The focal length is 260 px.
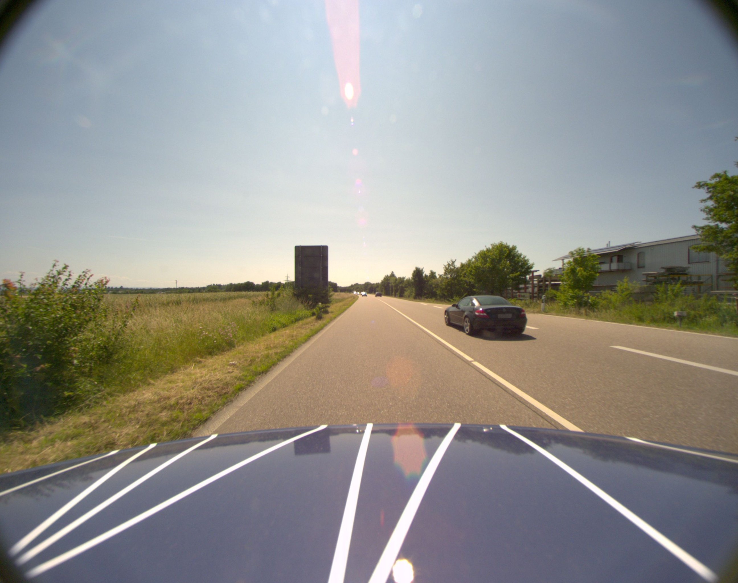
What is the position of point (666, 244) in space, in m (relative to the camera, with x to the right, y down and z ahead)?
(41.41, -6.92, 36.22)

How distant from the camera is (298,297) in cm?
2000

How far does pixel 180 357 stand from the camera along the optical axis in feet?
20.3

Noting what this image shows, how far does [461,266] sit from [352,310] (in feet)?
68.1

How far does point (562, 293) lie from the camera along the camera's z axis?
1106 inches

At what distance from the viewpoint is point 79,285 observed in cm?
445

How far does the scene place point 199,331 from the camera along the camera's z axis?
694 centimetres

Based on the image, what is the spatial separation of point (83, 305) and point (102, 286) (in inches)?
29.4

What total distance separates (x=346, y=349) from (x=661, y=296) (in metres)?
26.3

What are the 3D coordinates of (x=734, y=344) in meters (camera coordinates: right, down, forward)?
(9.49, 1.32, 6.76)

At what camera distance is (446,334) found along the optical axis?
9388 mm

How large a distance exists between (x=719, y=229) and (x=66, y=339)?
2011 cm

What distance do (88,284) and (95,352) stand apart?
4.08ft

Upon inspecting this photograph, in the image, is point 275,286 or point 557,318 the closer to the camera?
point 557,318

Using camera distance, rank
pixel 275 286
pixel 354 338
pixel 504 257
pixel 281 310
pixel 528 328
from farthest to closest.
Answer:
pixel 504 257 → pixel 275 286 → pixel 281 310 → pixel 354 338 → pixel 528 328

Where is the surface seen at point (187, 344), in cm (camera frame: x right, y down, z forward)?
(-471, 129, 669)

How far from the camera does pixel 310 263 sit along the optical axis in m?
21.3

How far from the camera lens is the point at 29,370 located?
369cm

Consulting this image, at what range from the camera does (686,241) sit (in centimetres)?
3412

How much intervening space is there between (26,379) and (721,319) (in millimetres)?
26953

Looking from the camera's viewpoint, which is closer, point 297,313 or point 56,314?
point 56,314

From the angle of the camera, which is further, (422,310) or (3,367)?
(422,310)

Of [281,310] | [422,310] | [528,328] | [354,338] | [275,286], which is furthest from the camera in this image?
[422,310]
